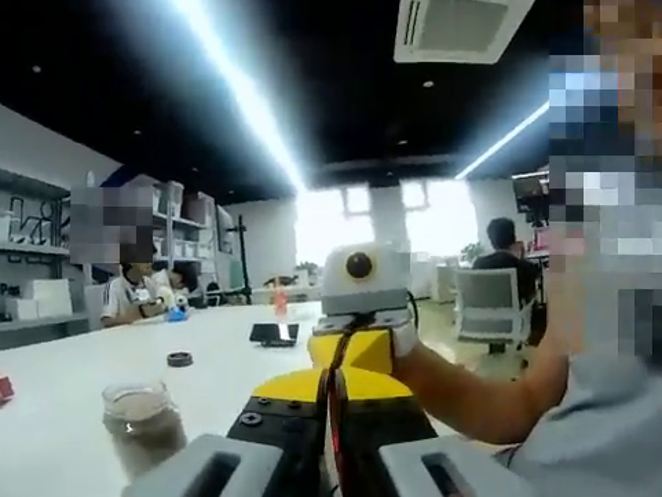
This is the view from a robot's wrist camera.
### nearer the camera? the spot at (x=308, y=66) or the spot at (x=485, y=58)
The spot at (x=485, y=58)

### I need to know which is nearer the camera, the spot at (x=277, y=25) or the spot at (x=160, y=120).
The spot at (x=277, y=25)

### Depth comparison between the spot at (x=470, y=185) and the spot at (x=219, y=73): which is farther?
The spot at (x=470, y=185)

